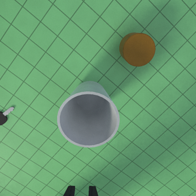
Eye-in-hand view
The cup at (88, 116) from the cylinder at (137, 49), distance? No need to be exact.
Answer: Approximately 12cm.
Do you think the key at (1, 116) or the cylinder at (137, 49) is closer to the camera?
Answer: The cylinder is closer to the camera.
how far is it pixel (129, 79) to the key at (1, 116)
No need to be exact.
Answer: Looks like 21cm.
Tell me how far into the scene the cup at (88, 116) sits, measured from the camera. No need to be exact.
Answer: Roughly 28cm from the viewpoint.
